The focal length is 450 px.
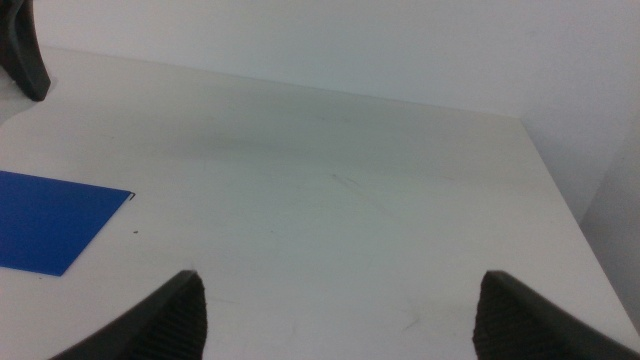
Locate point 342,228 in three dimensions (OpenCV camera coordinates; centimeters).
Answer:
(1.9, 4.2, 38.6)

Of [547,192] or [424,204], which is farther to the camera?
[547,192]

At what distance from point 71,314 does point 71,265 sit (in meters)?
0.045

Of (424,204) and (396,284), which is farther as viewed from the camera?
(424,204)

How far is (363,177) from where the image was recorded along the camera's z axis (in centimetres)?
45.9

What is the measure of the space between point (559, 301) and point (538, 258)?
0.155ft

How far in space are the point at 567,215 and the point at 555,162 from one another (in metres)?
0.256

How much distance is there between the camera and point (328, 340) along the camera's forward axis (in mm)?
288

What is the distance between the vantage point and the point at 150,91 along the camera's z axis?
1.898 ft

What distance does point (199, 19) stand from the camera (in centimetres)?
61.9

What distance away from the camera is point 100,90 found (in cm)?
56.5

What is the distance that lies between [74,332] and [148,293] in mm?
48

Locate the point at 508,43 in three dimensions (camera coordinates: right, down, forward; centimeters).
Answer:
(24.5, -17.7, 59.3)

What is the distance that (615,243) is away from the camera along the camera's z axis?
2.023 feet

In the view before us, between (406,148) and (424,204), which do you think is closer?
(424,204)

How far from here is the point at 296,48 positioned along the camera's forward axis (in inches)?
24.64

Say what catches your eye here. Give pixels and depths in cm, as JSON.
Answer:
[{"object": "mat", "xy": [50, 230], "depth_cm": 34.5}]

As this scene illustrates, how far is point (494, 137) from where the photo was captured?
0.577m
